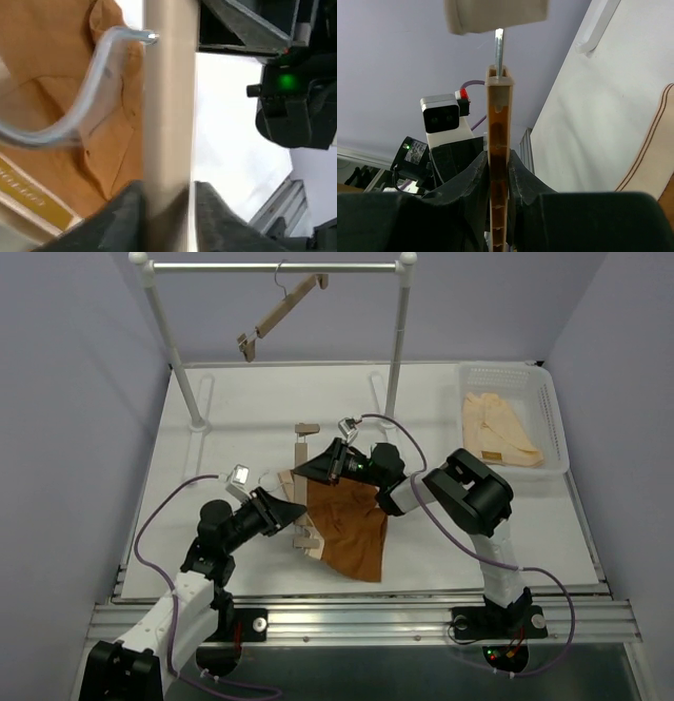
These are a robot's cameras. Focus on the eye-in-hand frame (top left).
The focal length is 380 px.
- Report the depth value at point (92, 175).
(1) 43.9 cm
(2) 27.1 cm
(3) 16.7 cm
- 2
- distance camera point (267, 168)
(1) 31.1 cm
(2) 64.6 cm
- 2
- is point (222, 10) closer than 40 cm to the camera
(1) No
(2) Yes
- 2
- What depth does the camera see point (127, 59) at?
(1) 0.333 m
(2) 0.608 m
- 1
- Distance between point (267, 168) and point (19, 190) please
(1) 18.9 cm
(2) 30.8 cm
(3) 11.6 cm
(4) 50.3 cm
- 4
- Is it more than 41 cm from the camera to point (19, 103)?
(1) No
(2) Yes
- 1
